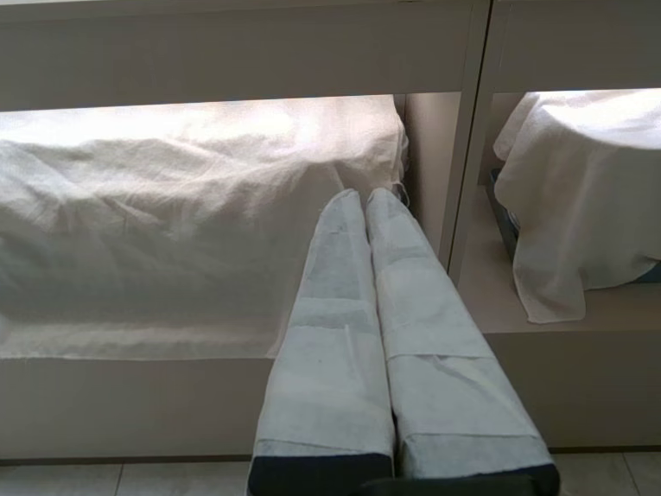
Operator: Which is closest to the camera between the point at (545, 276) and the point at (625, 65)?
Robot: the point at (625, 65)
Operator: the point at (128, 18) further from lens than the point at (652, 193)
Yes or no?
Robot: no
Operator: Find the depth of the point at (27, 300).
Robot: 83.5 centimetres
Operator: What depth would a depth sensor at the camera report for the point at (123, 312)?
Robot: 83.5 centimetres
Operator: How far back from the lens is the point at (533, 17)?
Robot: 49.1 centimetres
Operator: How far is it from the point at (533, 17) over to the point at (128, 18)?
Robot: 35.4 centimetres
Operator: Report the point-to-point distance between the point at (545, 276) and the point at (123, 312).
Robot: 63.1 centimetres
